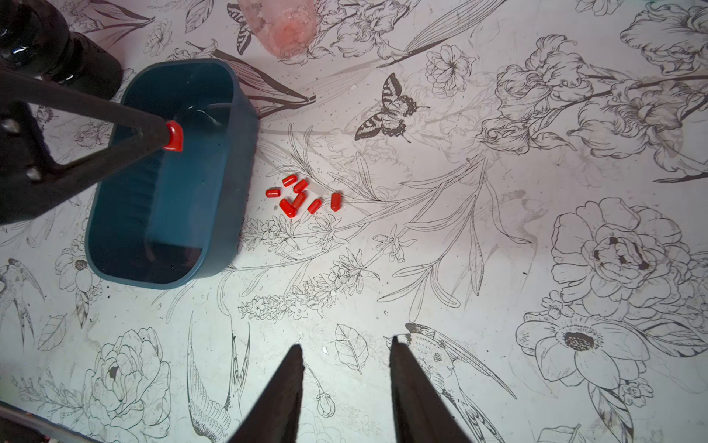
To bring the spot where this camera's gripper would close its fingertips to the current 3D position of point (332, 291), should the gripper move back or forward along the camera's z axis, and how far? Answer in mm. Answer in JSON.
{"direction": "forward", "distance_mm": 183}

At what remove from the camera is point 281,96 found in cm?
33.9

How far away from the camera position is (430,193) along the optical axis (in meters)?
0.28

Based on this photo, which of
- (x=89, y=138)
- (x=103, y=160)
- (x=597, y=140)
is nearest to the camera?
(x=103, y=160)

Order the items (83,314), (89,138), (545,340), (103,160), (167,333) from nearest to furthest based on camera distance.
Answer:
(103,160), (545,340), (167,333), (83,314), (89,138)

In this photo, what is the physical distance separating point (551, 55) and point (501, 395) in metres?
0.33

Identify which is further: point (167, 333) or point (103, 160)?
point (167, 333)

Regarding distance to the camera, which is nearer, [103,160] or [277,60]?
[103,160]

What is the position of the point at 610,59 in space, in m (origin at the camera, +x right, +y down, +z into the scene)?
(0.276, -0.153, 0.260)

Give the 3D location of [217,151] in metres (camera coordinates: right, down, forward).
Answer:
(-0.179, -0.084, 0.343)

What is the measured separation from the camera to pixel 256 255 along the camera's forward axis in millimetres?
306

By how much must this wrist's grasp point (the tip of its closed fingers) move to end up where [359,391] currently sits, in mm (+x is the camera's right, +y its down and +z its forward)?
(12, 116, 159)

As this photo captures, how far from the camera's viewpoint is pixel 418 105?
296mm

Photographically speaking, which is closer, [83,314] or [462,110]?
[462,110]

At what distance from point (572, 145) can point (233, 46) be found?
0.45 m

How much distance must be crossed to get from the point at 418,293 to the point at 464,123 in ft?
0.60

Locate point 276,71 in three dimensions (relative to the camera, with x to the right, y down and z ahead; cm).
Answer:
(-9.9, -18.9, 34.8)

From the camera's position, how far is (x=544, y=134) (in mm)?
261

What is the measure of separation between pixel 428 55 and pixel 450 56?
2.6cm

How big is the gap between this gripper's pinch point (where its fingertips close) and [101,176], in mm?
166

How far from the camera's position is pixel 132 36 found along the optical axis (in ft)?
1.40

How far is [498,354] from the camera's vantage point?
0.771ft

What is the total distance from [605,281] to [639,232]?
53 millimetres

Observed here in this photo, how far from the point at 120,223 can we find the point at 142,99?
0.506 feet

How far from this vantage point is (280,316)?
0.937 ft

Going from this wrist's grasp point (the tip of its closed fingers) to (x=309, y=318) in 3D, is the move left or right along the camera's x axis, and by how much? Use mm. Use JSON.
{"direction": "left", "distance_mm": 43}

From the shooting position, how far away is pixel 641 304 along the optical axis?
0.721ft
